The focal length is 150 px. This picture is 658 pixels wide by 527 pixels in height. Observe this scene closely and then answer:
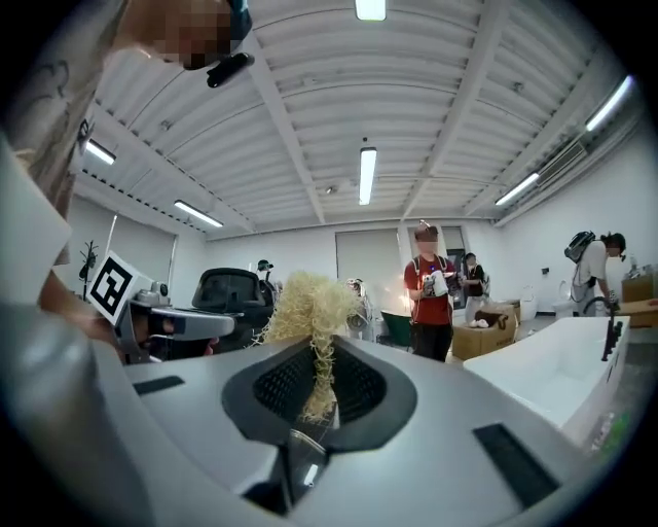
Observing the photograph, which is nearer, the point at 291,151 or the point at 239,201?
the point at 291,151

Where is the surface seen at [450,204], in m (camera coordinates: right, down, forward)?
(2.867, -1.300, 2.968)

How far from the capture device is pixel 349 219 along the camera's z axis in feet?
11.37

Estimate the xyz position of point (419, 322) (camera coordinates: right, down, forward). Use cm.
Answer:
(74.4, 51.1, 110.4)

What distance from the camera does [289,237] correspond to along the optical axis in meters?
3.76

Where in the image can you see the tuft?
(305, 306)

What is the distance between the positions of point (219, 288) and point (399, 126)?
230.5 centimetres

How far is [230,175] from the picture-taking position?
80.01 inches

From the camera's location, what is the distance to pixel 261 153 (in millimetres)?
1749

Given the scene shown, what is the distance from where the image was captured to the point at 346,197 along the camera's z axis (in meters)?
2.88

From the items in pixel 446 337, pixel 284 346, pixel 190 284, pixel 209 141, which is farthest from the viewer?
pixel 190 284

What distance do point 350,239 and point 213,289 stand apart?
324.9cm

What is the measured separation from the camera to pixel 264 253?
3.74 meters

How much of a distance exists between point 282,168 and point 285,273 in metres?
2.28

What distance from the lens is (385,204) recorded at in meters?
3.15

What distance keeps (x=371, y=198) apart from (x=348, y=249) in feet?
4.13

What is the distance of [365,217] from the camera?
341.4 centimetres

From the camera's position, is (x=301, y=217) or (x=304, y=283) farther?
(x=301, y=217)
